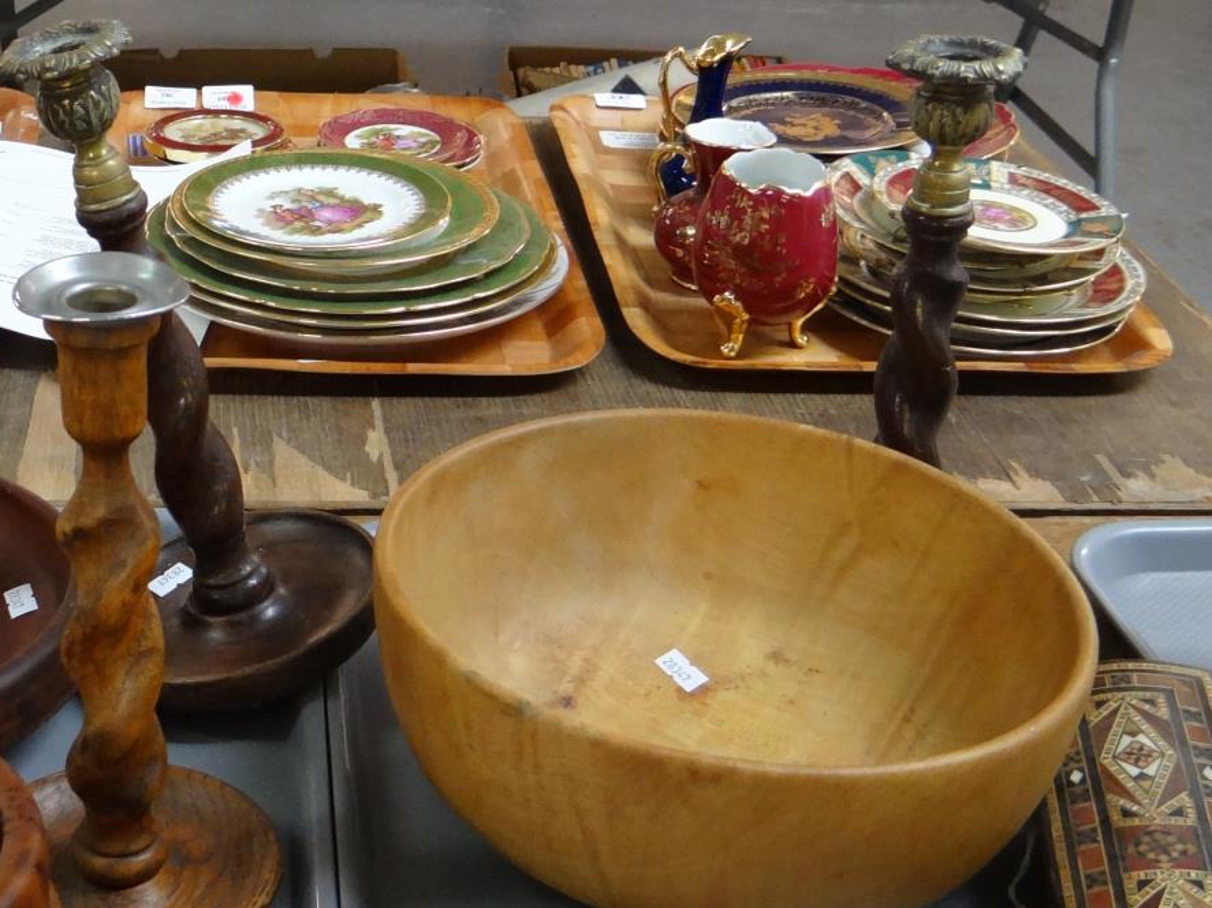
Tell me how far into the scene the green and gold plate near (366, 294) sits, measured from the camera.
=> 1214 mm.
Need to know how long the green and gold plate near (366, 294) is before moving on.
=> 225 mm.
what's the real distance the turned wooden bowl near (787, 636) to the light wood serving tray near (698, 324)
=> 342 mm.
